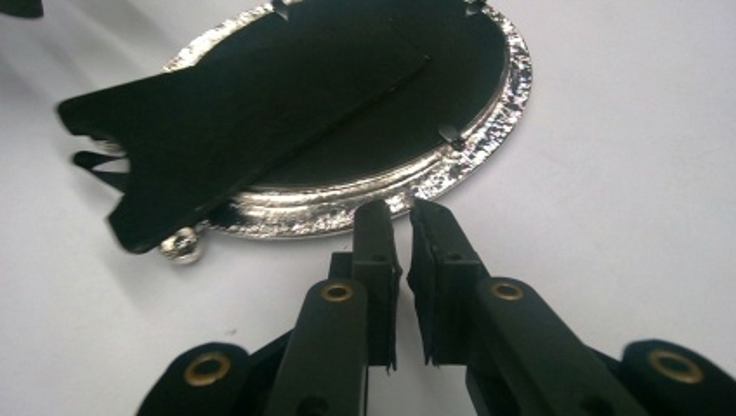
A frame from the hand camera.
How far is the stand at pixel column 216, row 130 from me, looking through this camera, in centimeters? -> Maybe 12.2 centimetres.
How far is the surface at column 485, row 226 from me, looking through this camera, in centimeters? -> Maybe 13.2 centimetres.
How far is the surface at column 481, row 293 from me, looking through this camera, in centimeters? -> Maybe 6.6 centimetres.
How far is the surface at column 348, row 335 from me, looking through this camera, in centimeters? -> Maybe 5.7 centimetres.
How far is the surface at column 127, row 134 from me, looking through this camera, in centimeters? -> Maybe 11.9 centimetres.
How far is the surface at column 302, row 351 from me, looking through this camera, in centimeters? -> Maybe 5.4 centimetres.
